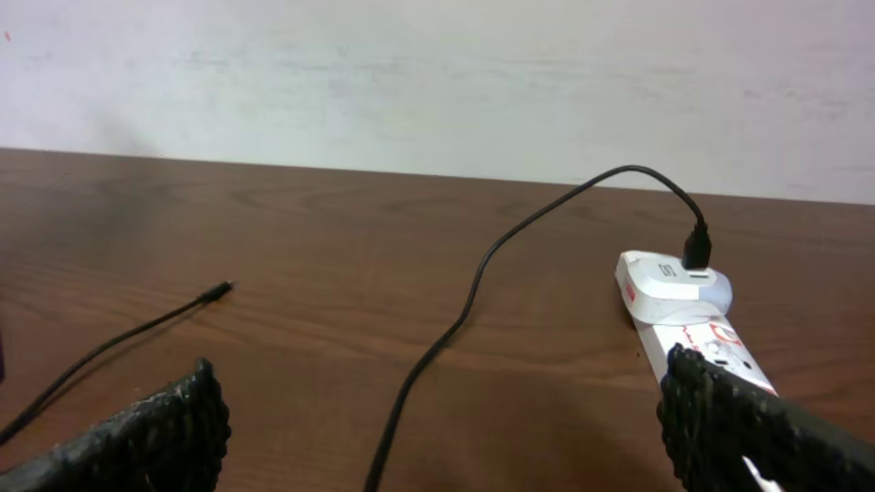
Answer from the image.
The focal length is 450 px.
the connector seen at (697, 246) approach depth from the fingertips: 0.22 meters
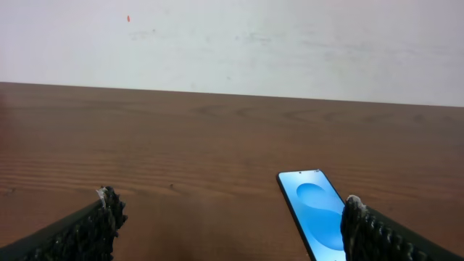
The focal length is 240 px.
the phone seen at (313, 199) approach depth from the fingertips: 0.17 meters
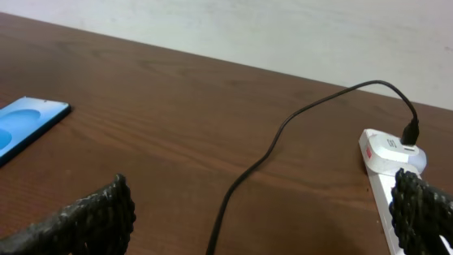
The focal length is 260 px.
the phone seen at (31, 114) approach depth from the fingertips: 0.24 meters
